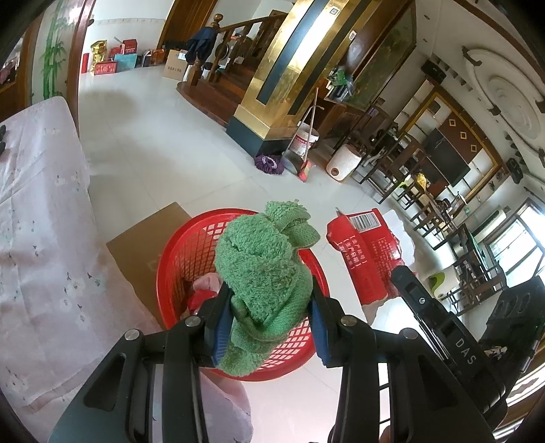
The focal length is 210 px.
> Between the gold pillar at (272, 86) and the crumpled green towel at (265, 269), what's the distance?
1822 mm
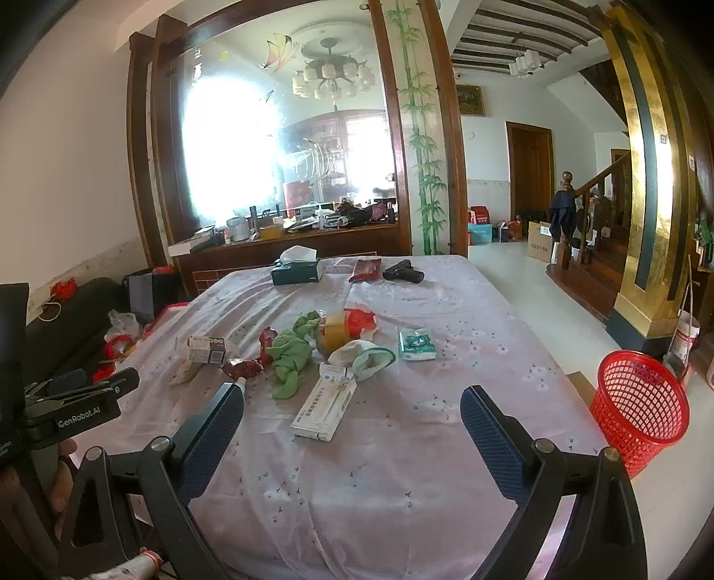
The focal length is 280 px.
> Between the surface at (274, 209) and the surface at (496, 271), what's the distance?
2621 mm
